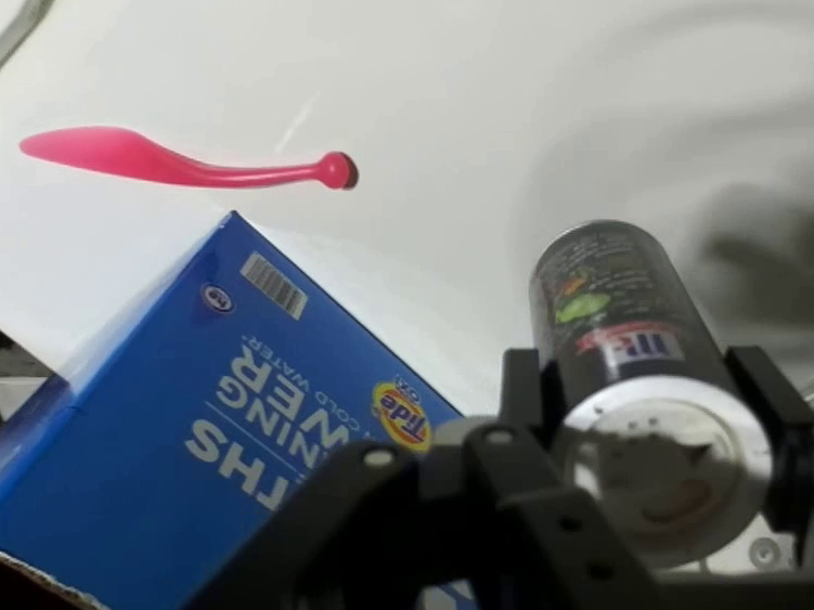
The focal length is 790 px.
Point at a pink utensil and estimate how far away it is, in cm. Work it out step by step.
Location: (171, 158)
Edge pixels: (21, 142), (357, 180)
Size in the image = sqrt((357 - 21)**2 + (180 - 142)**2) = 338 px
Real size ~ 19.4 cm
Distance = focal length * real size / size in the image = 790 * 19.4 / 338 = 45.3 cm
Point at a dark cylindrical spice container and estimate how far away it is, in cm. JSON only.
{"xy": [612, 286], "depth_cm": 17.2}
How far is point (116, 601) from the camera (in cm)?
25.8
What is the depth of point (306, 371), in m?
0.41
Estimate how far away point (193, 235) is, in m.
0.46
